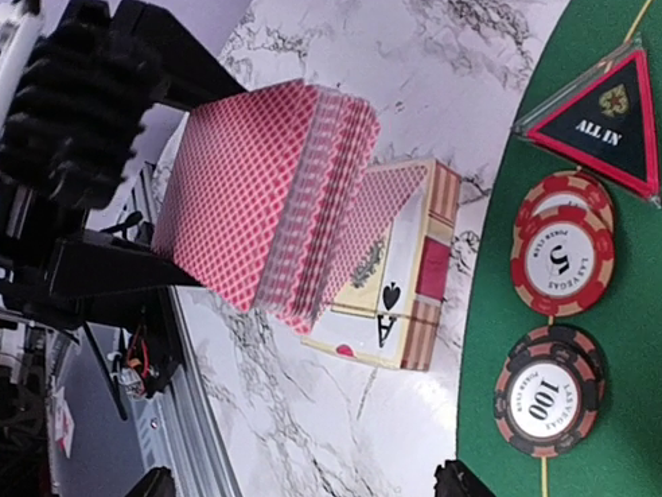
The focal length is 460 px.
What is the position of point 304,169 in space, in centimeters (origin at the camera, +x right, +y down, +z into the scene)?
(-0.7, -2.1, 11.9)

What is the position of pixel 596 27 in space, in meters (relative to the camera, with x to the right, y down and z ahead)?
(0.117, -0.095, 0.164)

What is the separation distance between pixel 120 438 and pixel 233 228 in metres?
0.41

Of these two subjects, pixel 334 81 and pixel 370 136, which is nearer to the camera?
pixel 370 136

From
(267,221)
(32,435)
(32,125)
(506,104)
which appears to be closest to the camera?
(32,125)

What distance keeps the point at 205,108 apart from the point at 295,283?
9.1cm

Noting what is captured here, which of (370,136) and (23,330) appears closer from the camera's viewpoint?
(370,136)

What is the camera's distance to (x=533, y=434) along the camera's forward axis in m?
0.14

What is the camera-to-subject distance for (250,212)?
128 millimetres

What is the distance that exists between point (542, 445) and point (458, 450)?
40 millimetres

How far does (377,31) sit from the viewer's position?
0.914 feet

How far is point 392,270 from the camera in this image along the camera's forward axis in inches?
7.71

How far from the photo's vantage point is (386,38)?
0.27m

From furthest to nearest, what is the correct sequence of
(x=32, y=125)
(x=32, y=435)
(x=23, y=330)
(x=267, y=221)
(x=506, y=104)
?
(x=32, y=435)
(x=23, y=330)
(x=506, y=104)
(x=267, y=221)
(x=32, y=125)

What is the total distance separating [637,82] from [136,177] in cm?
58.9

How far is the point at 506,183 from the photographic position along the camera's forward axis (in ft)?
0.61

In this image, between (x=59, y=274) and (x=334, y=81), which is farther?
(x=334, y=81)

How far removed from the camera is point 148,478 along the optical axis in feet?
0.27

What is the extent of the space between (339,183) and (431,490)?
0.441 ft

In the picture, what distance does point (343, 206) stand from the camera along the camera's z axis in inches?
4.82

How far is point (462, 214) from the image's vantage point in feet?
0.66

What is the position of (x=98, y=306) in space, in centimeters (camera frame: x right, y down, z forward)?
(-21.3, 5.3, 38.8)

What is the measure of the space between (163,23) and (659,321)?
0.20 meters
